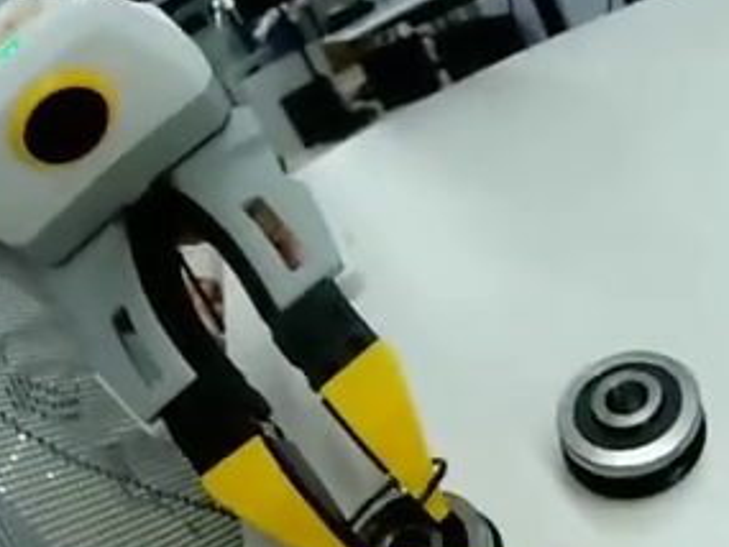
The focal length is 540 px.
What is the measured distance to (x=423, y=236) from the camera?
0.31 m

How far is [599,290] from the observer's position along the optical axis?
0.20 meters

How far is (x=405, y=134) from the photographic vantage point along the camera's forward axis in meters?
0.49

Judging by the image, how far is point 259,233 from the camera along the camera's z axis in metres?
0.15

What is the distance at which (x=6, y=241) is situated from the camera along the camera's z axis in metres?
0.13

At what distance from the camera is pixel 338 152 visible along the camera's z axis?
0.55m

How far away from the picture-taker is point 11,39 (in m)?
0.11

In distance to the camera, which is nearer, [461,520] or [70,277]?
[461,520]

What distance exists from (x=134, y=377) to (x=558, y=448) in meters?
0.13

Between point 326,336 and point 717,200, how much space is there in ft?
0.63

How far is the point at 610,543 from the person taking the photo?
12.0cm

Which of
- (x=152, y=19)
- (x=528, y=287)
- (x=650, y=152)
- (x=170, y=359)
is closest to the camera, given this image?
(x=152, y=19)

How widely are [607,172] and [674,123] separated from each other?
67 mm

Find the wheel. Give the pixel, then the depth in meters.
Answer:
[454,535], 0.127 meters

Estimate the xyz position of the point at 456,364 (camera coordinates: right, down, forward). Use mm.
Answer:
(36, 36, 209)

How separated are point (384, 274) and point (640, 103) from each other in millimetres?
216

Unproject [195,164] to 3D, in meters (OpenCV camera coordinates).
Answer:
(-0.051, -0.033, 0.156)

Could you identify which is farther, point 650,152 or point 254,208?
point 650,152
